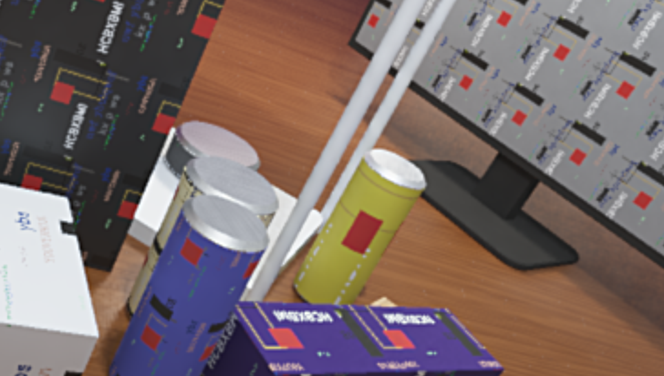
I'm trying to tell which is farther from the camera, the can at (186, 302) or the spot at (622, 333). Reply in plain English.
The spot at (622, 333) is the more distant one.

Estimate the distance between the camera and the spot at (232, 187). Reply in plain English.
Estimated at 21.0 in.

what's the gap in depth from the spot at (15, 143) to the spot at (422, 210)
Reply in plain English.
The spot at (422, 210) is farther by 19.2 in.

